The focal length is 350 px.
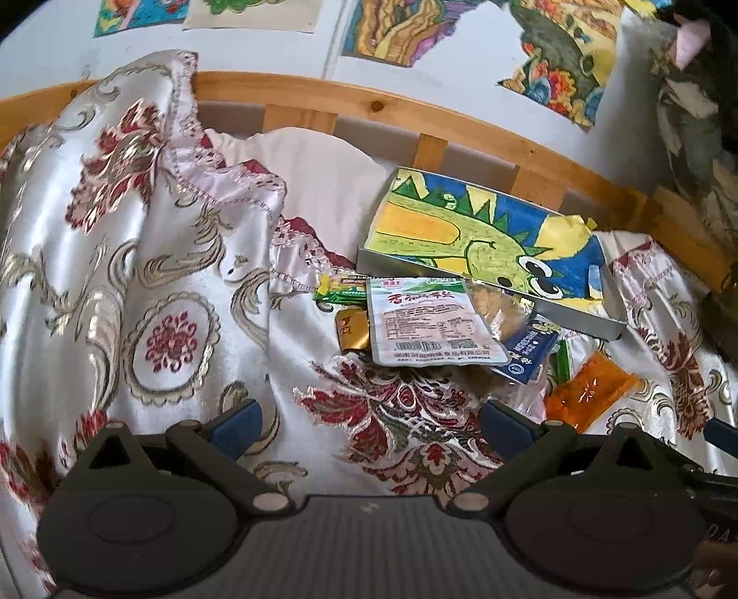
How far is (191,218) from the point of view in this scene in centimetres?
30.4

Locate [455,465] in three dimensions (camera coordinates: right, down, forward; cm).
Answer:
(4.9, 8.5, 18.3)

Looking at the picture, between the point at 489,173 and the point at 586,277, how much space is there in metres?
0.251

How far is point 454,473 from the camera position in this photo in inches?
7.08

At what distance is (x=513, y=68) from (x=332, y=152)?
38.3 cm

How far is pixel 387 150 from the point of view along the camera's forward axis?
517mm

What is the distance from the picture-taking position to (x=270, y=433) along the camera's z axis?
0.186 metres

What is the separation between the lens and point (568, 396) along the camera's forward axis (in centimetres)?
23.8

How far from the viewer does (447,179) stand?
20.19 inches

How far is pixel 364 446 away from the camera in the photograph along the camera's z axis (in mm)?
203

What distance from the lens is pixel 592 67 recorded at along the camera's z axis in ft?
1.416

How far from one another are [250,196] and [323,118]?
242 mm

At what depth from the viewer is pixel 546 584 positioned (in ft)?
0.114

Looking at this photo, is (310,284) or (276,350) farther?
(310,284)

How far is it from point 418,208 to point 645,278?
38.4cm

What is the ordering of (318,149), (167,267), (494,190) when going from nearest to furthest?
(167,267) → (318,149) → (494,190)

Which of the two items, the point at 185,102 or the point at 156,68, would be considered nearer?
the point at 156,68

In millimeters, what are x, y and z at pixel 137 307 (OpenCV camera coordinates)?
(-156, -9, 190)

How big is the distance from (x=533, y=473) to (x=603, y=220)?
74.5cm

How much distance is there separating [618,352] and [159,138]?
552 millimetres

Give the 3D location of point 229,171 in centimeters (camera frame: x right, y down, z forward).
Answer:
(-16.0, -16.7, 33.6)

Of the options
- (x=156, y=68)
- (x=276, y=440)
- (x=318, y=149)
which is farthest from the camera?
(x=318, y=149)

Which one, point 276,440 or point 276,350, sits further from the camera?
point 276,350
